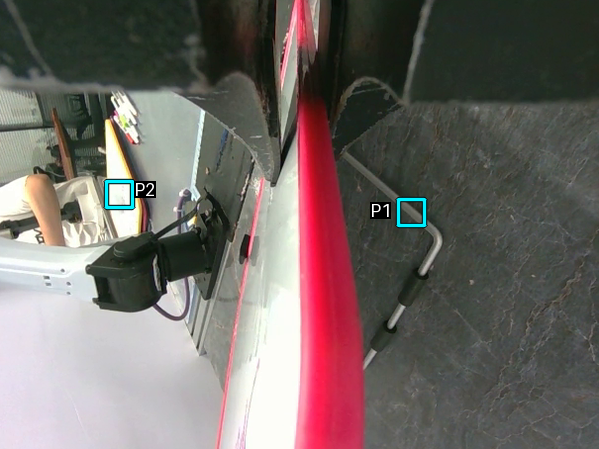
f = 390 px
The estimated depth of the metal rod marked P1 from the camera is 24 centimeters.
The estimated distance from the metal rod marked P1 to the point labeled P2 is 92 centimeters.
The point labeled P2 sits 99 centimeters from the camera.
